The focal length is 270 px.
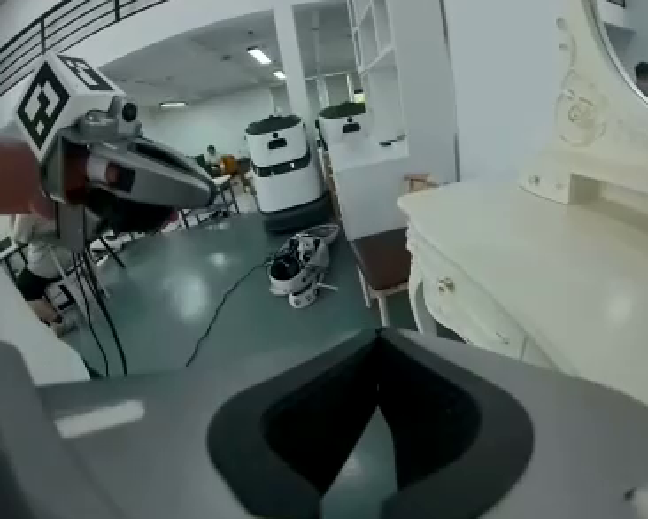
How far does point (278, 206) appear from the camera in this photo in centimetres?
271.8

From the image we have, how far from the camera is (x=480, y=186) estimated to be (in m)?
0.639

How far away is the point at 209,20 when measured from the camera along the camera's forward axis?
8.851 ft

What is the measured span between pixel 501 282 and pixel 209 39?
16.320 feet

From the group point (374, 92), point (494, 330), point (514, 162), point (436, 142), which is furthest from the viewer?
point (374, 92)

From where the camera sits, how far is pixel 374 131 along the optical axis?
1.815m

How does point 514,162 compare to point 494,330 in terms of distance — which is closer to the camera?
point 494,330

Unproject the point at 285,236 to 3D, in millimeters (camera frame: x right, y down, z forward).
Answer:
(-379, -223, 2688)

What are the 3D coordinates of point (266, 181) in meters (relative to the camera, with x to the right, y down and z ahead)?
(-0.592, -0.760, 2.625)

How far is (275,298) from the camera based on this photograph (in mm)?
1871

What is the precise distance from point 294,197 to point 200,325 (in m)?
1.460

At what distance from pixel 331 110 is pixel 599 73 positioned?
2.633 metres

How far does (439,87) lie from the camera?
100.6 centimetres

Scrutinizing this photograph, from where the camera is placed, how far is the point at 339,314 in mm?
1550

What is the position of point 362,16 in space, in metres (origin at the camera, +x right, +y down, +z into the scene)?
(0.176, -1.551, 1.283)

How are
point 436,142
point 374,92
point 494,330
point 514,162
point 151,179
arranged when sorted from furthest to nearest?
1. point 374,92
2. point 436,142
3. point 514,162
4. point 494,330
5. point 151,179

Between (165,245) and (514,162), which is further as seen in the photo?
(165,245)

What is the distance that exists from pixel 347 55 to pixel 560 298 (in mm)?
4286

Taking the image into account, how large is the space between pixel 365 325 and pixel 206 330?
1.044 m

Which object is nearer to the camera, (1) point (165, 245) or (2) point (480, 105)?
(2) point (480, 105)

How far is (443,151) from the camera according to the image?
3.818 ft

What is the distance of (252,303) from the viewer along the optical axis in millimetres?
1883

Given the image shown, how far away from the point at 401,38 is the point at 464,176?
2.446 ft
